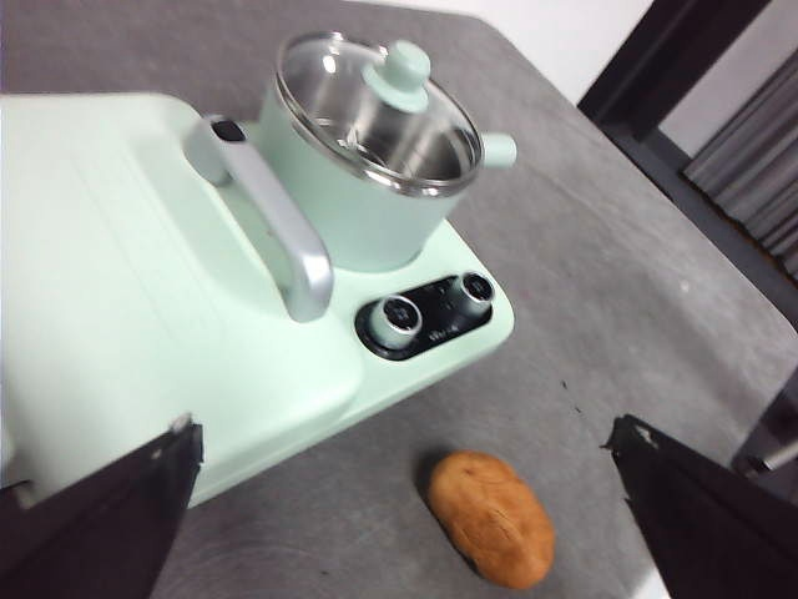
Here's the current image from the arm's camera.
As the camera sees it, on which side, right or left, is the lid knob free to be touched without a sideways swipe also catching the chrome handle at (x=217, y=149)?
right
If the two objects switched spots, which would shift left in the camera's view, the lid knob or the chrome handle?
the lid knob
